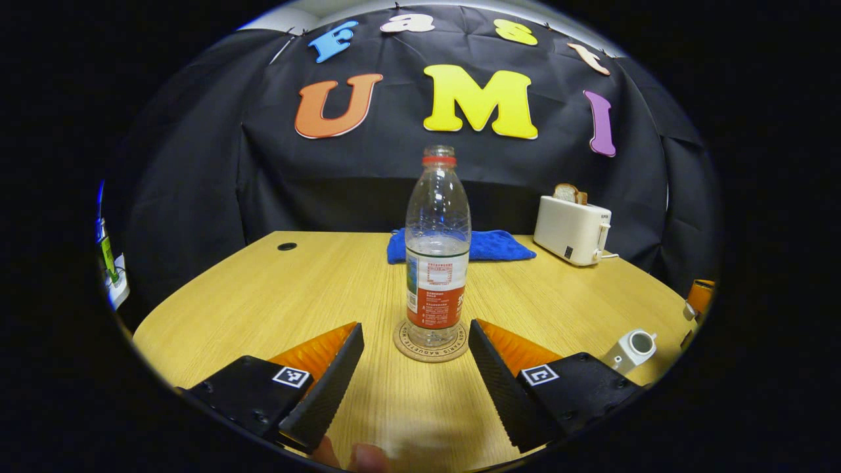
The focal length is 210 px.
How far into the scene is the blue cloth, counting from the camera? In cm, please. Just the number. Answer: 43.9
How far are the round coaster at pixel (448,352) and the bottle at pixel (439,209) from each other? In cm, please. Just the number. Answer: 15.6
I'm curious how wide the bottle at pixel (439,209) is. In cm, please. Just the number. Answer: 4.9
